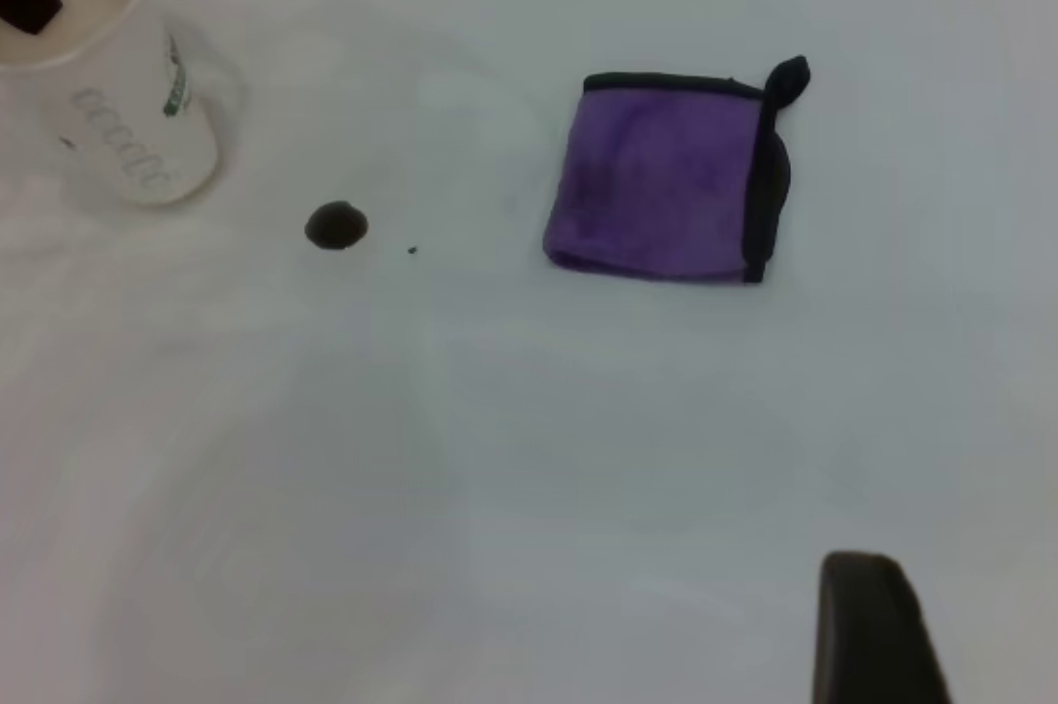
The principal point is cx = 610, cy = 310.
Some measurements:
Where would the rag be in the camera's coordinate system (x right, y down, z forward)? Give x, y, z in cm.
2.5, -6.6, 59.5
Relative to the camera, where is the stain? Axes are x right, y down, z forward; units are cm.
-13.9, -4.5, 60.5
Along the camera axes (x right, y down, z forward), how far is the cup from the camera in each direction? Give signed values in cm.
-22.3, -9.3, 53.8
